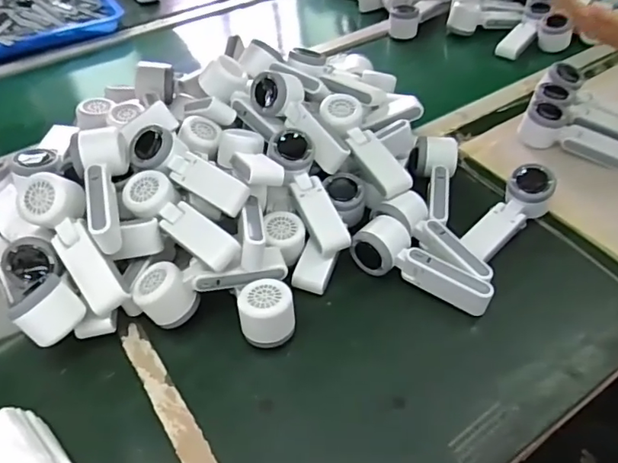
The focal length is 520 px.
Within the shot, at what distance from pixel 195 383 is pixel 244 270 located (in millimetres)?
127

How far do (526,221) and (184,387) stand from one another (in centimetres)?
46.3

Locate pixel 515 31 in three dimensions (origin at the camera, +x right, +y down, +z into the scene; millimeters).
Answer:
(401, -388, 1013)

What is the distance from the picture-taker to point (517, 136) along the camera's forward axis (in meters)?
0.808

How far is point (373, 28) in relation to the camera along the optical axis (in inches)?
43.24

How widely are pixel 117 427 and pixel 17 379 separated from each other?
126 millimetres

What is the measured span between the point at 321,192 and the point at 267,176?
0.314 feet

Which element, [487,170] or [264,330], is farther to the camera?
[487,170]

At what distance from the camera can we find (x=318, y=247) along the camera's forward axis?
61.8 cm

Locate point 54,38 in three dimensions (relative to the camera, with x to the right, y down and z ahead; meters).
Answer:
(-0.529, -0.402, 1.086)

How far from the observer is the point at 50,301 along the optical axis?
20.69 inches

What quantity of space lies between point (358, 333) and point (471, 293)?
0.133 meters

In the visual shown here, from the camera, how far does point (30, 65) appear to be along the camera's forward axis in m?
1.092

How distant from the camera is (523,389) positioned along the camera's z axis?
530mm

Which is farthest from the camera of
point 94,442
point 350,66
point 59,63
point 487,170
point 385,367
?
point 59,63

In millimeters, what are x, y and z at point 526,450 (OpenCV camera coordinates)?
(202, 204, 486)

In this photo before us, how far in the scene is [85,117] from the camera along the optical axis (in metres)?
0.755

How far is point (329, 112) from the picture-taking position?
69.0cm

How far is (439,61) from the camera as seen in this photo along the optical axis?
111.4 centimetres

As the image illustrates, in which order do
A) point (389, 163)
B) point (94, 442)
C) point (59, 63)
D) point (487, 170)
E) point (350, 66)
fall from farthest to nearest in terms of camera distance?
1. point (59, 63)
2. point (350, 66)
3. point (487, 170)
4. point (389, 163)
5. point (94, 442)

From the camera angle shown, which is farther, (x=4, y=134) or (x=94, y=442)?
(x=4, y=134)

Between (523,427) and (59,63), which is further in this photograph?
(59,63)

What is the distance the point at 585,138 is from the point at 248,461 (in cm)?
63.7
